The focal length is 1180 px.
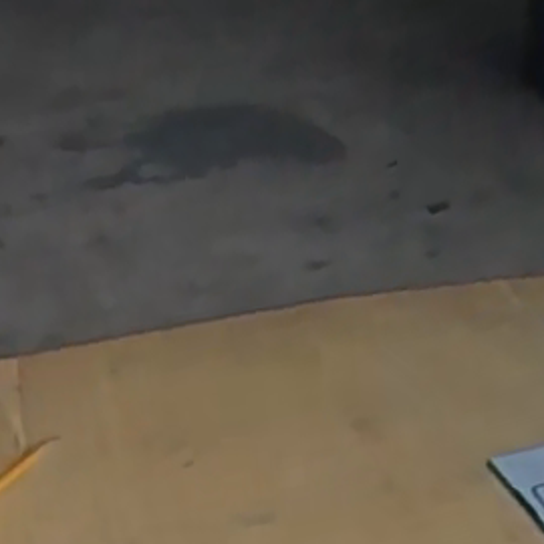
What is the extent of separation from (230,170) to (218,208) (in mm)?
97

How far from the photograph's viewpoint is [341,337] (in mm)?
1004

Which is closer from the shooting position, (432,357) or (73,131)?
(432,357)

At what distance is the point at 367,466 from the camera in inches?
33.00

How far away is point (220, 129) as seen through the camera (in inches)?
57.35

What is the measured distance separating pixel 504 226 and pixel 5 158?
23.70 inches

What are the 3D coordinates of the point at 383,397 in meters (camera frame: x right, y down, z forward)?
(0.085, 0.097, 0.906)

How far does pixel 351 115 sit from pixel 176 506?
2.533 feet

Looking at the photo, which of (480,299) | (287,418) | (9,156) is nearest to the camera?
(287,418)

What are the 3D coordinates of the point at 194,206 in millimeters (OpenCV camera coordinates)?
(-85, -71, 1288)

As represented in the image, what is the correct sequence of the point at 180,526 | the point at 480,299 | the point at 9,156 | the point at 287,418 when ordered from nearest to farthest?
the point at 180,526 → the point at 287,418 → the point at 480,299 → the point at 9,156

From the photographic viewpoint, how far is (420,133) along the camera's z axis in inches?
53.46

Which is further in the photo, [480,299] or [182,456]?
[480,299]

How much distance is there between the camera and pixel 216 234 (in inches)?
47.76

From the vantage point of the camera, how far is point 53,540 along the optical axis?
78.8cm

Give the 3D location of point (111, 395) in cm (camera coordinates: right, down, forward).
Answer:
(-12.9, 10.0, 94.0)

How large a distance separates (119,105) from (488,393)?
0.720m

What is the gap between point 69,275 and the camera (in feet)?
3.626

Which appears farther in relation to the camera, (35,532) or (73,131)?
(73,131)

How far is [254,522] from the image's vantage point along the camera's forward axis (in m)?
0.799

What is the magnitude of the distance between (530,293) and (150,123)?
594mm

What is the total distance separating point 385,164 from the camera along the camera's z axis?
4.310 ft

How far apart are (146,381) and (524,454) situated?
0.306 meters
